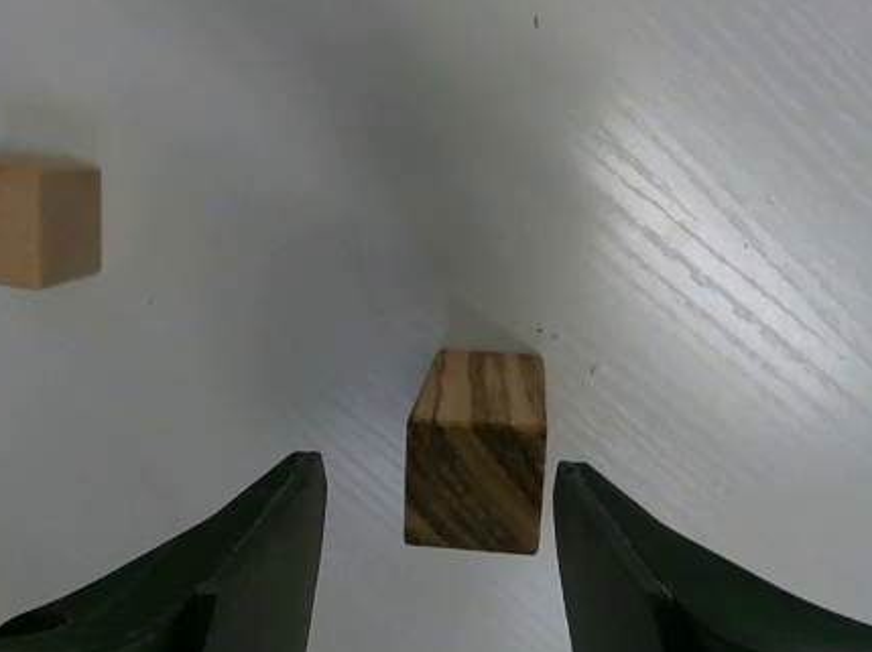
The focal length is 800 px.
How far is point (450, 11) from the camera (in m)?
0.198
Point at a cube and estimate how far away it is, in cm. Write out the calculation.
Position in the image: (15, 220)
Edge pixels: (14, 159), (14, 285)
Size in pixels = 285 - 159 = 126 px
Physical size: about 3.0 cm
Depth = focal length * physical size / size in pixels = 800 * 3.0 / 126 = 19.0 cm
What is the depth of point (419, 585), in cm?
24.2
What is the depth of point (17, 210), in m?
0.192
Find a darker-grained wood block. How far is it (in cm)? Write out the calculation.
Position in the image: (476, 429)
Edge pixels: (408, 447), (544, 455)
Size in pixels = sqrt((544 - 408)^2 + (455 - 447)^2) = 136 px
Physical size: about 2.8 cm
Depth = focal length * physical size / size in pixels = 800 * 2.8 / 136 = 16.5 cm
